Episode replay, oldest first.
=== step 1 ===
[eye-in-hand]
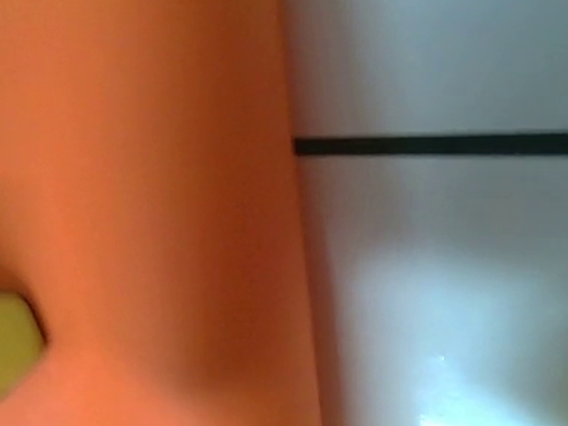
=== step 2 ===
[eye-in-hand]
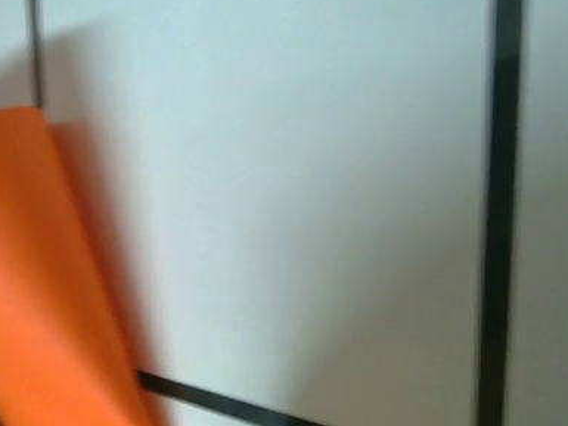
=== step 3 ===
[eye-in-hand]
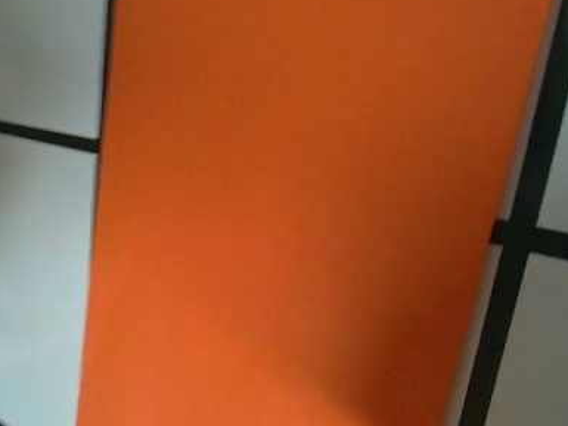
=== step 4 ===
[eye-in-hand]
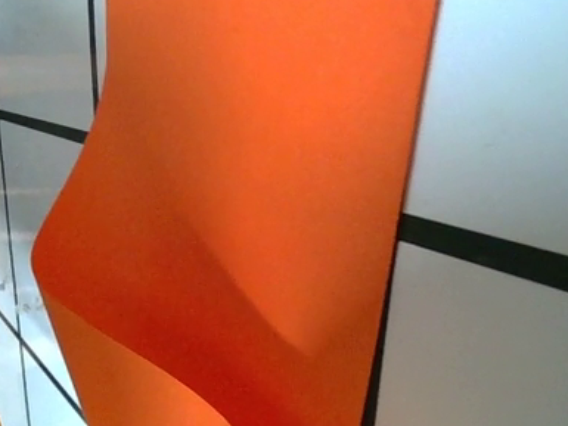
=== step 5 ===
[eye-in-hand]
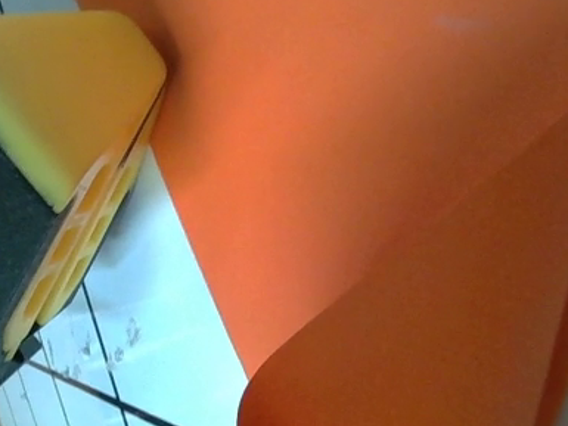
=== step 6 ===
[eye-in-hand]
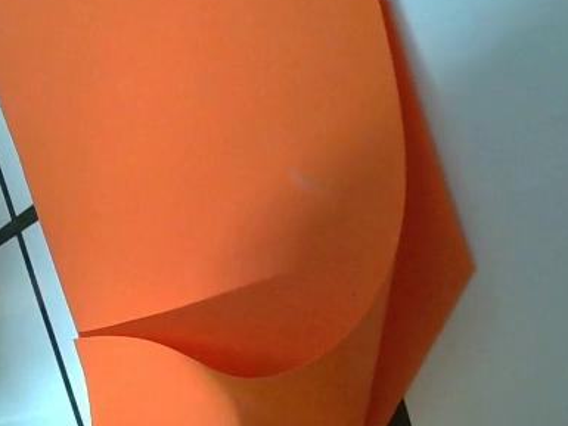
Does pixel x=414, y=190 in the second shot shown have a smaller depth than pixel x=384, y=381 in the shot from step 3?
yes
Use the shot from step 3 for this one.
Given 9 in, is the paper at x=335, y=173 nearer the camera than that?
yes
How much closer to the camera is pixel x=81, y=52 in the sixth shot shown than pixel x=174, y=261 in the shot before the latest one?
1.4 in
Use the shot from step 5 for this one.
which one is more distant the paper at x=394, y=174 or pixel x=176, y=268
pixel x=176, y=268
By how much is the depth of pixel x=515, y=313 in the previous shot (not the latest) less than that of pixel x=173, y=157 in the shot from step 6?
0.9 in
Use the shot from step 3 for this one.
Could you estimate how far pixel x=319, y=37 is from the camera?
4.3 in
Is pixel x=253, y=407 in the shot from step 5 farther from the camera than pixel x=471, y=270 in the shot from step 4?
yes
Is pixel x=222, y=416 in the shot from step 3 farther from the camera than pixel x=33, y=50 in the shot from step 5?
yes
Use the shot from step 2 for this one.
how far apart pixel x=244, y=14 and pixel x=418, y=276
1.9 in
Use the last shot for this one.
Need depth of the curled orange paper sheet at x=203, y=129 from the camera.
3.3 in
